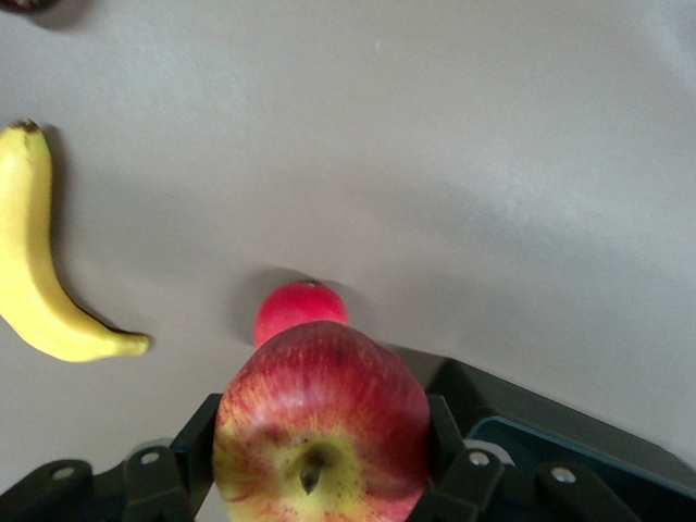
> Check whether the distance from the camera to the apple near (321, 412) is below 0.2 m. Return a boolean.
True
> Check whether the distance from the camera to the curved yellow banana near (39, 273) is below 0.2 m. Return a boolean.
False
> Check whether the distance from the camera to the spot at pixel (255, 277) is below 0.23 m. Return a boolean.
False
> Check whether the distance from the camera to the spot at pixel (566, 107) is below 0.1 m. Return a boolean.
False
